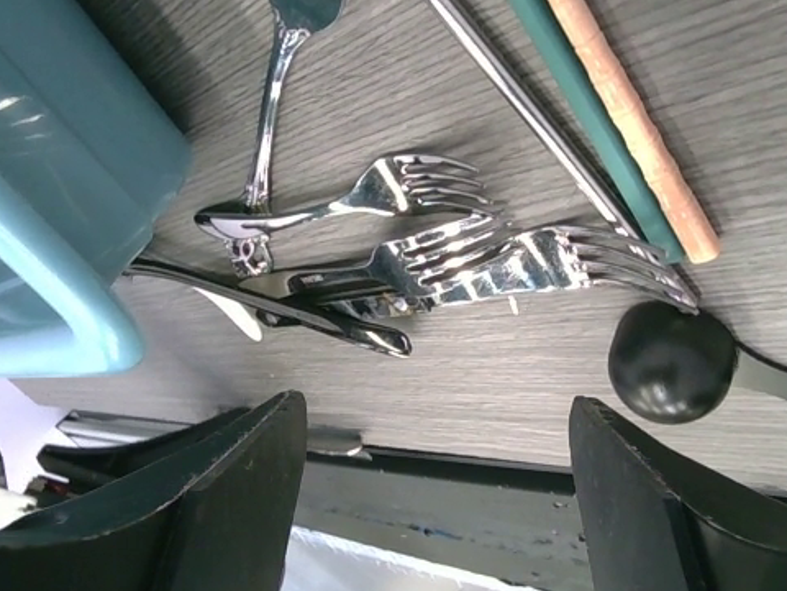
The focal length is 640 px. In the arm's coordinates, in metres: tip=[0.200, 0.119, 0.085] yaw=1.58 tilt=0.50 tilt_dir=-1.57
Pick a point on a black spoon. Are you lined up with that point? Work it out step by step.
Black spoon: pixel (676, 361)
Spot straight below the gripper: (554, 225)
Gap right in the picture ≈ 0.047 m
Gap up in the picture ≈ -0.022 m
Picture right, in the arm's axes = (cos(yaw), sin(yaw)) = (cos(1.58), sin(1.58)) = (-0.009, 1.000)
Picture up, in the arm's axes = (-sin(yaw), cos(yaw)) = (-1.000, -0.009)
Move = gap right × picture right + gap up × picture up = 0.047 × (-0.009, 1.000) + (-0.022) × (-1.000, -0.009) = (0.022, 0.047) m
Target = tip + move = (0.200, 0.119) + (0.022, 0.047) = (0.222, 0.166) m
Length of the move = √(0.022² + 0.047²) = 0.052 m
Lined up (within 0.02 m)? 0.052 ≥ 0.02, so no
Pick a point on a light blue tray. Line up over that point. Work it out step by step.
Light blue tray: pixel (53, 161)
Spot straight below the gripper: (554, 225)
Gap right in the picture ≈ -0.120 m
Gap up in the picture ≈ 0.023 m
Picture right, in the arm's axes = (cos(yaw), sin(yaw)) = (cos(1.58), sin(1.58)) = (-0.009, 1.000)
Picture up, in the arm's axes = (-sin(yaw), cos(yaw)) = (-1.000, -0.009)
Move = gap right × picture right + gap up × picture up = -0.120 × (-0.009, 1.000) + 0.023 × (-1.000, -0.009) = (-0.022, -0.120) m
Target = tip + move = (0.200, 0.119) + (-0.022, -0.120) = (0.178, -0.001) m
Length of the move = √((-0.022)² + (-0.120)²) = 0.122 m
Lined up before moving (within 0.02 m)? 0.122 ≥ 0.02, so no
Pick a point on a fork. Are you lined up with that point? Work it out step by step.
Fork: pixel (405, 184)
Spot straight below the gripper: (554, 225)
Gap right in the picture ≈ -0.050 m
Gap up in the picture ≈ -0.004 m
Picture right, in the arm's axes = (cos(yaw), sin(yaw)) = (cos(1.58), sin(1.58)) = (-0.009, 1.000)
Picture up, in the arm's axes = (-sin(yaw), cos(yaw)) = (-1.000, -0.009)
Move = gap right × picture right + gap up × picture up = -0.050 × (-0.009, 1.000) + (-0.004) × (-1.000, -0.009) = (0.004, -0.050) m
Target = tip + move = (0.200, 0.119) + (0.004, -0.050) = (0.204, 0.069) m
Length of the move = √(0.004² + (-0.050)²) = 0.050 m
Lined up (within 0.02 m)? 0.050 ≥ 0.02, so no
